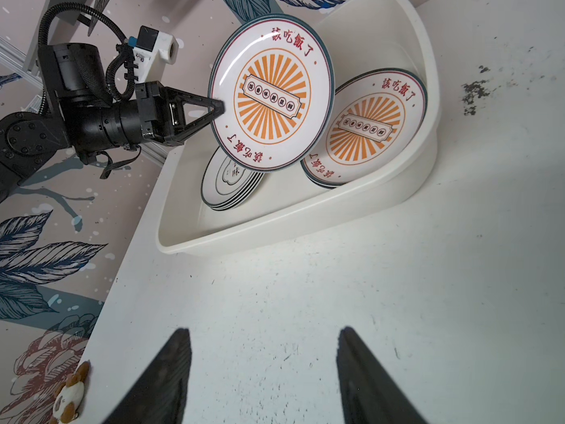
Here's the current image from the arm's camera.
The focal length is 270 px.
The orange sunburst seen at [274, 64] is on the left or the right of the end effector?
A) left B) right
B

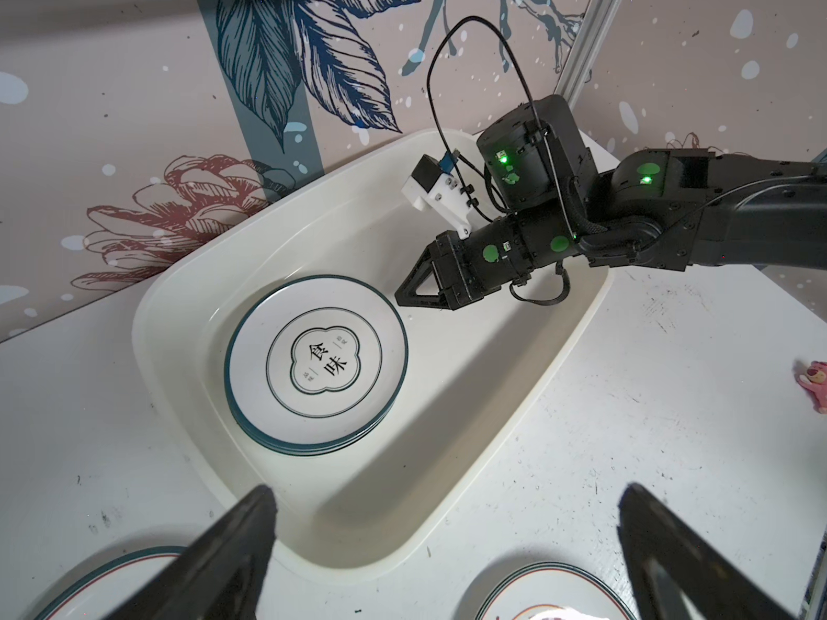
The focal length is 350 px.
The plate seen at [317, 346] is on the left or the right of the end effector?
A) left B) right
A

